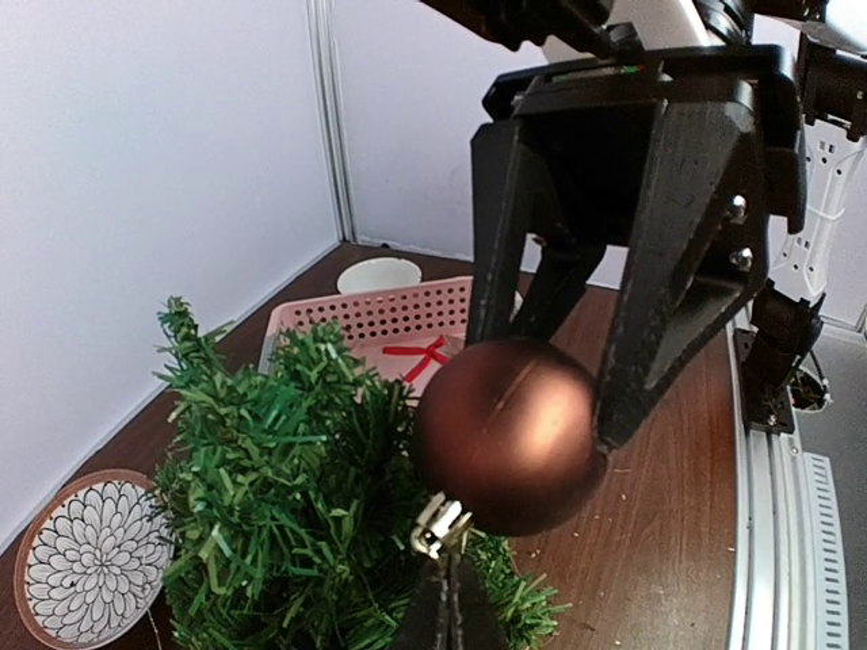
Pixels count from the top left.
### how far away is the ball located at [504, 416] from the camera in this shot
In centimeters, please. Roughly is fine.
9 centimeters

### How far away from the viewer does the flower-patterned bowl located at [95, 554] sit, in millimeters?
331 millimeters

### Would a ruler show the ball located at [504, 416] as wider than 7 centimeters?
no

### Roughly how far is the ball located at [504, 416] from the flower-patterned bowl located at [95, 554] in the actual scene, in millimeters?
482 millimeters

